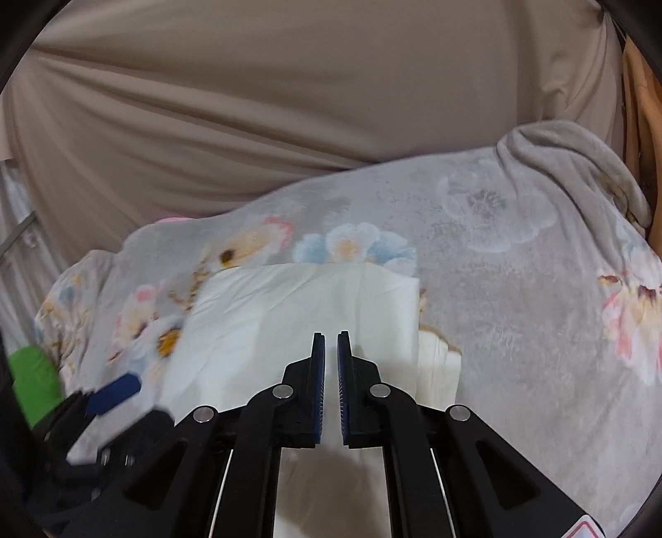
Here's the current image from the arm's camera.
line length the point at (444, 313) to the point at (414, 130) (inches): 13.3
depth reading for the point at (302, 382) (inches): 3.4
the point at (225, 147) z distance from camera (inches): 16.3
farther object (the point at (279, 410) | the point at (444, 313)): point at (444, 313)
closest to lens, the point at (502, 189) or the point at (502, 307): point at (502, 307)
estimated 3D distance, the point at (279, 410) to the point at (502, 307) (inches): 10.7
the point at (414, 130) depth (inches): 15.7
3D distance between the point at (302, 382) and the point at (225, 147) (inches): 18.8
